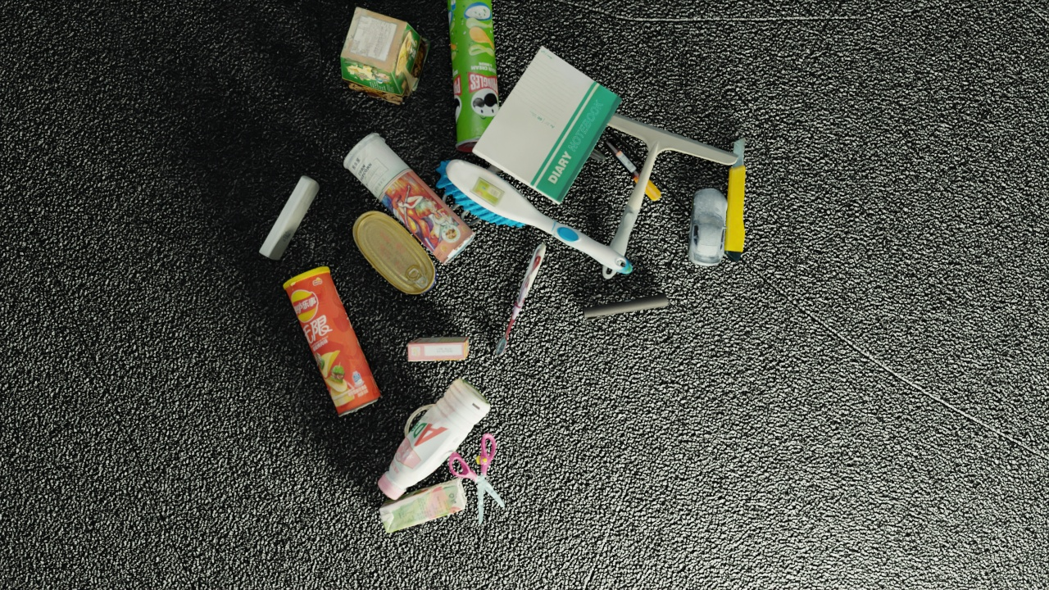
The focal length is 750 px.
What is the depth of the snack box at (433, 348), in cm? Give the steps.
Edges: (406, 349), (468, 347)
True size parallel to the image plane ≈ 8.9 cm
Size in pixels = √((468 − 406)² + (349 − 347)²) = 62 px
Depth = focal length × true size ÷ size in pixels = 750 × 8.9 ÷ 62 = 107.7 cm
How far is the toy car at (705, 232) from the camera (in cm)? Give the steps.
Edges: (710, 188), (704, 266)
True size parallel to the image plane ≈ 12.1 cm
Size in pixels = √((710 − 704)² + (266 − 188)²) = 78 px
Depth = focal length × true size ÷ size in pixels = 750 × 12.1 ÷ 78 = 116.3 cm
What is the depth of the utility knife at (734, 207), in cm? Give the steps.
Edges: (740, 139), (733, 261)
True size parallel to the image plane ≈ 19.1 cm
Size in pixels = √((740 − 733)² + (261 − 139)²) = 122 px
Depth = focal length × true size ÷ size in pixels = 750 × 19.1 ÷ 122 = 117.4 cm
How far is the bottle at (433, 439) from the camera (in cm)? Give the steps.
Edges: (378, 487), (476, 389)
True size parallel to the image plane ≈ 20.4 cm
Size in pixels = √((476 − 378)² + (487 − 389)²) = 139 px
Depth = focal length × true size ÷ size in pixels = 750 × 20.4 ÷ 139 = 110.1 cm
